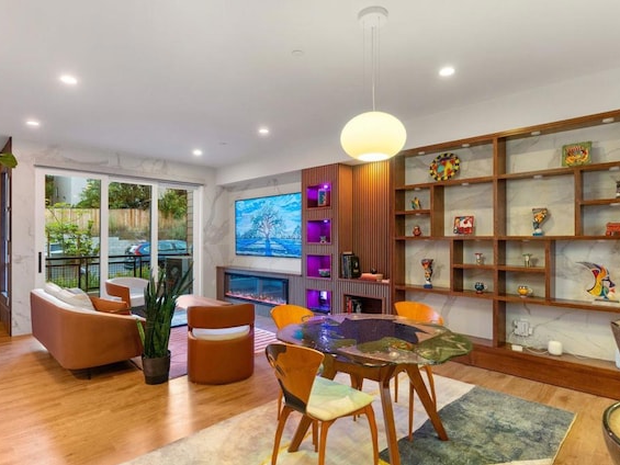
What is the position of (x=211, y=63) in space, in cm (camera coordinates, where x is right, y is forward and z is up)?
(-81, 302, 139)

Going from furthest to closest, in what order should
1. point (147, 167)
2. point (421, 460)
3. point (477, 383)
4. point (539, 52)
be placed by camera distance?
point (147, 167)
point (477, 383)
point (539, 52)
point (421, 460)

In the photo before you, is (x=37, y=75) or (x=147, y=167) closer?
(x=37, y=75)

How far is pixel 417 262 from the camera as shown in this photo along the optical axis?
15.6 feet

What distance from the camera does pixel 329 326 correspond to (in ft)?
8.67

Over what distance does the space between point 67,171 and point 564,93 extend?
6572mm

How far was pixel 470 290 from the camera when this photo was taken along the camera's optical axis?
426 cm

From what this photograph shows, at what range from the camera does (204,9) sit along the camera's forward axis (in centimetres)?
229

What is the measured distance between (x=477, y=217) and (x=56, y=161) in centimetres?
599

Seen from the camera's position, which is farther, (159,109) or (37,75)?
(159,109)

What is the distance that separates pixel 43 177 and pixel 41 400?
364cm

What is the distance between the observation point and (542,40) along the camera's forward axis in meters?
2.68

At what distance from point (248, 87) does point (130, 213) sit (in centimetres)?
401

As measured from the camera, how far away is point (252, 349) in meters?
3.74

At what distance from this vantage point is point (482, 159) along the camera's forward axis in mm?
4192

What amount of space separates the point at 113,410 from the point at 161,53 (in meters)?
2.87

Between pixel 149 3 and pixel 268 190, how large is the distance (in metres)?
4.73

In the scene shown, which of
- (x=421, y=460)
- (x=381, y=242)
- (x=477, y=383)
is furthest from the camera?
(x=381, y=242)

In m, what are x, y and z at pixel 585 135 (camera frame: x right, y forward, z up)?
(2.64, 3.51, 0.93)

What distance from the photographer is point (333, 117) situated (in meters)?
4.40

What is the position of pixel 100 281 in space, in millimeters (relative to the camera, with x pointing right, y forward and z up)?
(-3438, 6021, -801)

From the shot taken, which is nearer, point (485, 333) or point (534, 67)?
point (534, 67)

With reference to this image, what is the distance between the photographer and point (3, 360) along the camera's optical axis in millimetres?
4197
